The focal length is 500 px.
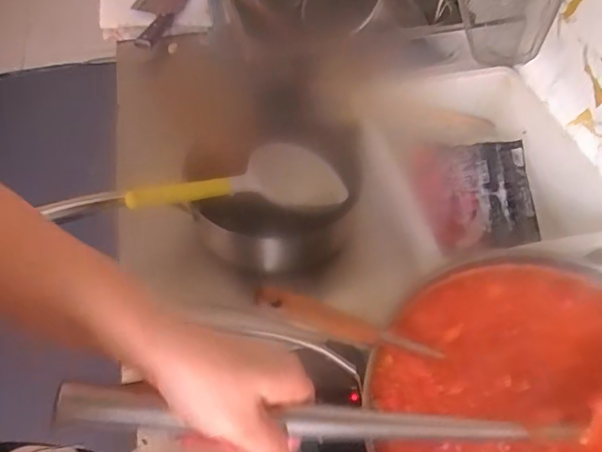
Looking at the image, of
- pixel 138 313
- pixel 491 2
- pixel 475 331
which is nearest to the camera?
pixel 138 313

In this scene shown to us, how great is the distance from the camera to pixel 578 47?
0.629m

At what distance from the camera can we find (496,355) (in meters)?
0.484

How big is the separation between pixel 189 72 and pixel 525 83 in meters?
0.634

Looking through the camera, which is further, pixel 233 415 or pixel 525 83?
pixel 525 83

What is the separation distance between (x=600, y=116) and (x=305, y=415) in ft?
1.762

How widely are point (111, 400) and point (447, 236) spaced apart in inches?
18.73

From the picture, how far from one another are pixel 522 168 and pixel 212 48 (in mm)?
635

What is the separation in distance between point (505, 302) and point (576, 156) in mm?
259

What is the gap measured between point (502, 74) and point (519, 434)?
52.9 cm

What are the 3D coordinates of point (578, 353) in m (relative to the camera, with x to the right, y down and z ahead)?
(0.267, 0.123, 0.485)

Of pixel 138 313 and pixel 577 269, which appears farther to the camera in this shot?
pixel 577 269

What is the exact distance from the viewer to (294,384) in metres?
0.290

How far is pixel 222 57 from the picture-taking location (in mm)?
1016

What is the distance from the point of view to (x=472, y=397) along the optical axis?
46.0 centimetres

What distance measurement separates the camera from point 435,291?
51.4 cm

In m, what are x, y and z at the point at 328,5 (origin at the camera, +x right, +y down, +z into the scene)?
(0.046, -0.361, 0.826)

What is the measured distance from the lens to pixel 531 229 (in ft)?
2.108

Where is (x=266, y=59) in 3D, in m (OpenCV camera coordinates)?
(-0.068, -0.332, 1.004)

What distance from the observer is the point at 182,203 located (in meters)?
0.587

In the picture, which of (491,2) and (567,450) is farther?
(491,2)

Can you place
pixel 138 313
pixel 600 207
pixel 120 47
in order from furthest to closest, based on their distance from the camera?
pixel 120 47 > pixel 600 207 > pixel 138 313

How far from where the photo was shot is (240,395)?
252 millimetres
